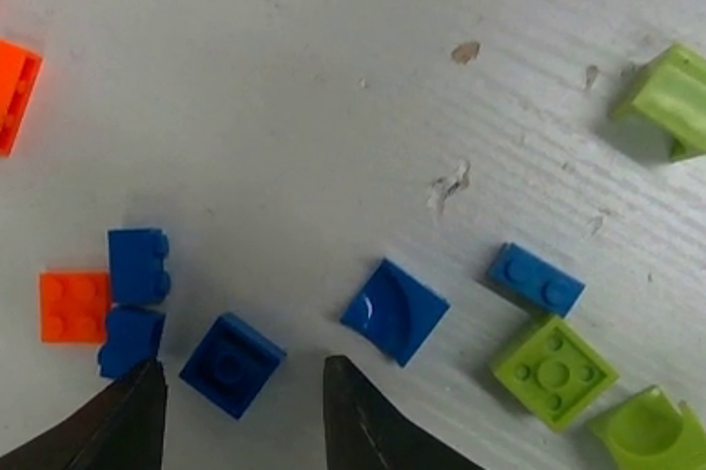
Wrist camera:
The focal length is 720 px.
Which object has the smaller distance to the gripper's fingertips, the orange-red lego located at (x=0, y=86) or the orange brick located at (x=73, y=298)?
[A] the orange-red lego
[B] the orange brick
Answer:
B
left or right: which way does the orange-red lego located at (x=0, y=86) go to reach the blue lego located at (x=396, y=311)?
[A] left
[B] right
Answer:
B
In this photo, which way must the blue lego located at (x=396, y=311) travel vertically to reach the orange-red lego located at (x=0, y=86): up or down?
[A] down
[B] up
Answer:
B
